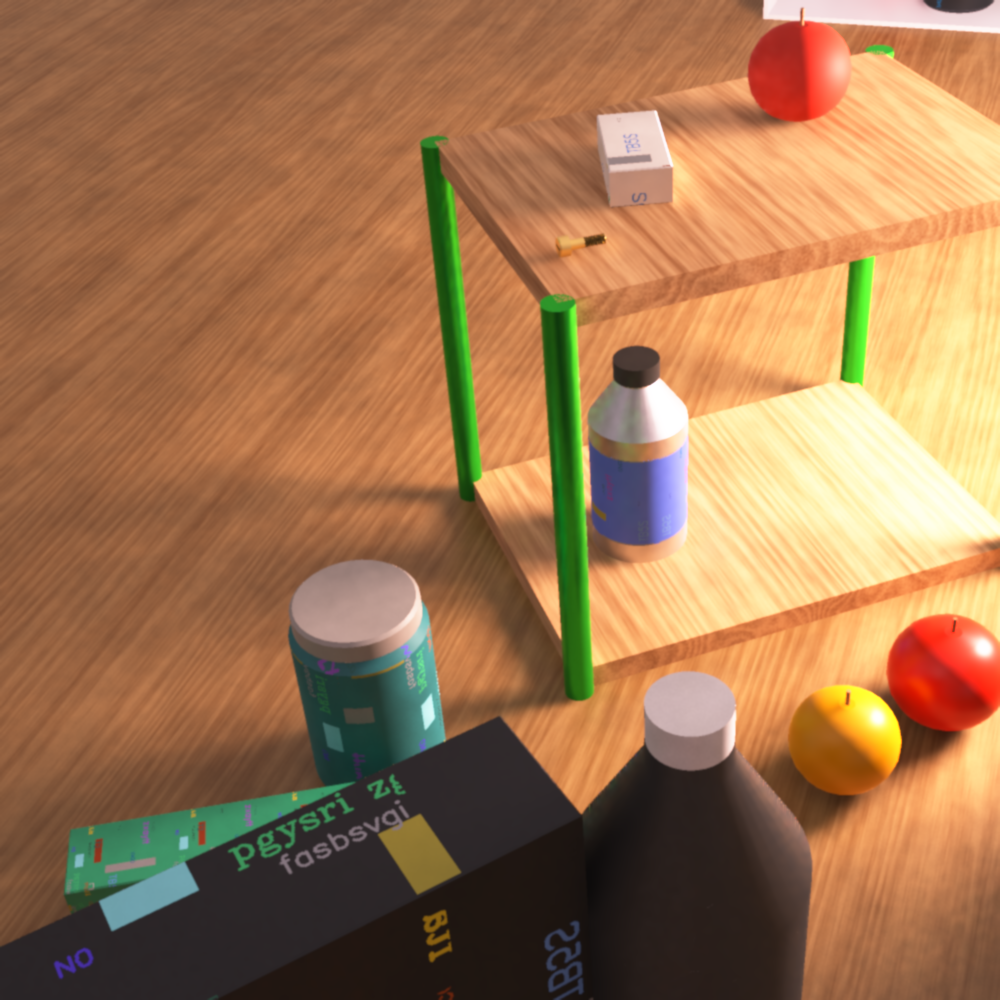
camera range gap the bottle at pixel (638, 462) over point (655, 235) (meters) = 0.135
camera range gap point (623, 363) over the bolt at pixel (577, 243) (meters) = 0.138
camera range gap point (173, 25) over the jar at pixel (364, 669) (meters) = 1.172
